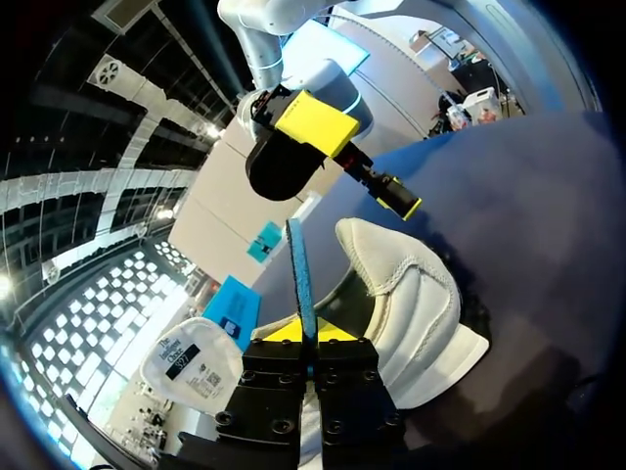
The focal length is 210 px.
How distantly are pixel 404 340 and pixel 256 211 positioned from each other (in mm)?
2242

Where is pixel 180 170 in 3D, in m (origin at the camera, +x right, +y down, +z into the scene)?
(-4.141, -2.189, 5.354)

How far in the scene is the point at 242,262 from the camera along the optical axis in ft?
8.07

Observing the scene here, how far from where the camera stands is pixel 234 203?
216.3cm

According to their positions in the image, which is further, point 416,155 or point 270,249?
point 270,249

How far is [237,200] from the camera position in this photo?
215.1 centimetres

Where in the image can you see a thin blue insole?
(298, 274)

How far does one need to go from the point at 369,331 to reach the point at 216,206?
241.0 cm

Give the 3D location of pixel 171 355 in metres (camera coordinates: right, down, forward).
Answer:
(-0.101, 0.084, 0.107)

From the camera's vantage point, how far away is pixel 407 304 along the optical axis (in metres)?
0.08

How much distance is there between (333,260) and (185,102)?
602.4 centimetres

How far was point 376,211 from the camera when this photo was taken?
39.1cm

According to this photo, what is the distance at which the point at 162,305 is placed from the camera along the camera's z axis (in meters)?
5.50

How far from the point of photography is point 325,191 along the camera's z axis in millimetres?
2096

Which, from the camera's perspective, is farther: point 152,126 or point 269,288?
point 152,126

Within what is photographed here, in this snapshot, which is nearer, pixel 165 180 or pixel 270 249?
pixel 270 249

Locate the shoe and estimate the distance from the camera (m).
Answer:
(416, 305), 0.085 m

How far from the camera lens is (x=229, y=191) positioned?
2.11 meters

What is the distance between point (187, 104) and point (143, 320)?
661.8 cm
